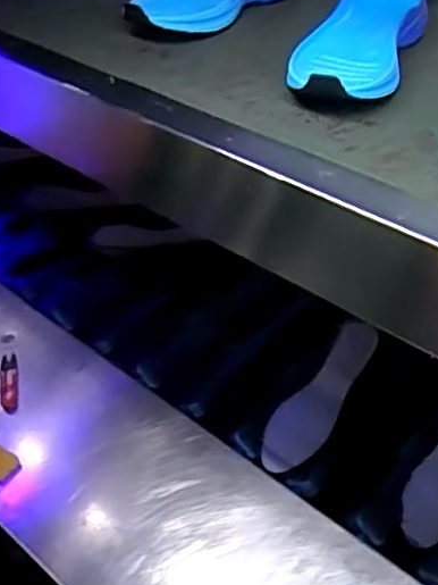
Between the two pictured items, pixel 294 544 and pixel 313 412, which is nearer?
pixel 294 544

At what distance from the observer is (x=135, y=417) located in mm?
846

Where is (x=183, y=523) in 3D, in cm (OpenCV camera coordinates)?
(-4.0, 26.1, 72.6)

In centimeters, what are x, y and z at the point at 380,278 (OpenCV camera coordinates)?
(24.5, -2.0, 95.5)

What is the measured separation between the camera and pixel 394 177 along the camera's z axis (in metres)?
0.463

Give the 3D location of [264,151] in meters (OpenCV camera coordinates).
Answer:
(0.035, -0.106, 0.486)

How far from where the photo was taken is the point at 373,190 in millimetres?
446

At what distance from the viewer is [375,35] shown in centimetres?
60.2

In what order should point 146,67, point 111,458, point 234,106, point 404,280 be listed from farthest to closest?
point 404,280 > point 111,458 > point 146,67 > point 234,106

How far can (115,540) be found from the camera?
0.727 metres

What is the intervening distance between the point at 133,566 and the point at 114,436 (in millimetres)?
174

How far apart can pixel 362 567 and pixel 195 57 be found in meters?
0.553

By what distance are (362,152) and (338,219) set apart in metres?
0.423

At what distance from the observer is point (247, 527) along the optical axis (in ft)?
2.346

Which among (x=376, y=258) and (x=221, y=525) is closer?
(x=221, y=525)

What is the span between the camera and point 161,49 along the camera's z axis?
0.660 metres

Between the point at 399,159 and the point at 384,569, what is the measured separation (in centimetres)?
43.4

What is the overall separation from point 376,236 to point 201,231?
12.27 inches

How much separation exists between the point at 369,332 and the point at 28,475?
1.541ft

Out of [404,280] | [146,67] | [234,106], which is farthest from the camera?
[404,280]

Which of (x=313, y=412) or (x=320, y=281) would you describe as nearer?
(x=313, y=412)

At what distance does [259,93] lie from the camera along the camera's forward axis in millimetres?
576

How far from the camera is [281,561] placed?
683 mm
